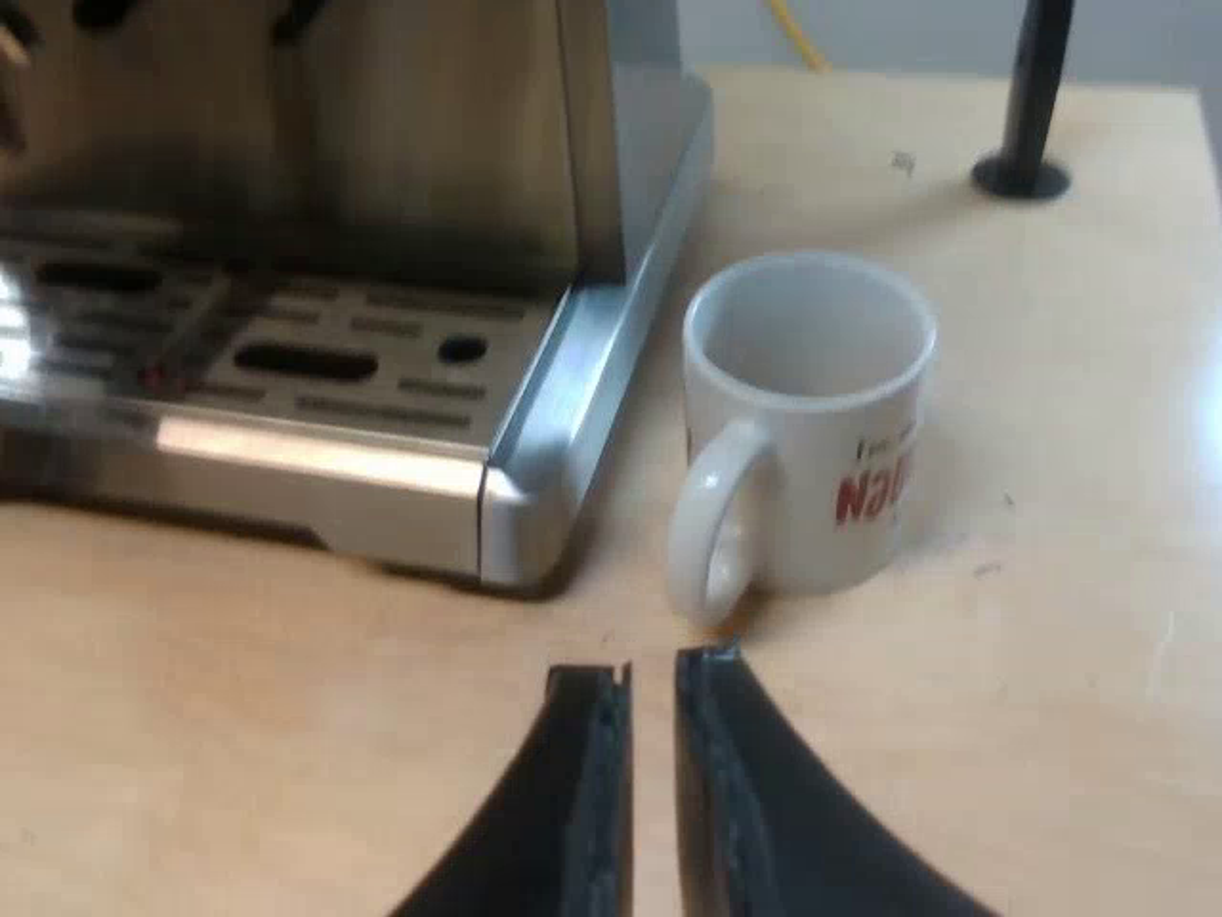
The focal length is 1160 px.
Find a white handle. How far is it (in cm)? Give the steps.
Position in the image: (722, 577)
Endpoints: (699, 622), (731, 422)
Span in the image = √((731 − 699)² + (622 − 422)²) = 203 px
True span ≈ 6.6 cm
Distance from the camera = focal length × true span / span in the image = 1160 × 6.6 / 203 = 37.7 cm
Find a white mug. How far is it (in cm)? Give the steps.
Position in the image: (808, 344)
Endpoints: (792, 591), (815, 252)
Span in the image = √((815 − 792)² + (591 − 252)²) = 340 px
True span ≈ 11.8 cm
Distance from the camera = focal length × true span / span in the image = 1160 × 11.8 / 340 = 40.3 cm
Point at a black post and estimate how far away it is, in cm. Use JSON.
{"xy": [1016, 172], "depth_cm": 58.7}
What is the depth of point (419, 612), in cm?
41.6
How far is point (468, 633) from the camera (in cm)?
40.8
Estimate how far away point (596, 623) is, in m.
0.410
